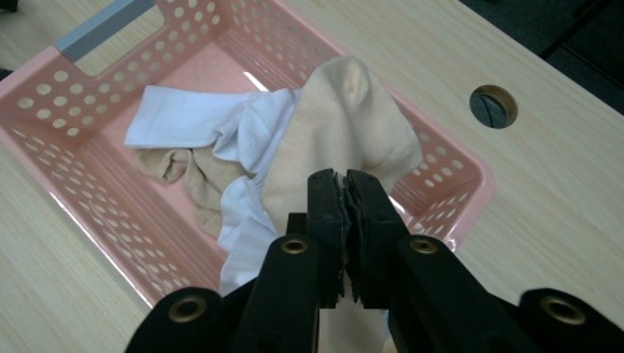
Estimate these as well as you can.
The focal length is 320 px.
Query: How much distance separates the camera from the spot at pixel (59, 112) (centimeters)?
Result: 25.5 cm
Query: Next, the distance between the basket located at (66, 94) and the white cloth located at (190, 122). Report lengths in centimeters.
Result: 9.4 cm
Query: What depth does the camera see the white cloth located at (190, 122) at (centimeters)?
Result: 28.9 cm
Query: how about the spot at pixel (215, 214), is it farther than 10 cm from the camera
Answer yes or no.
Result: yes
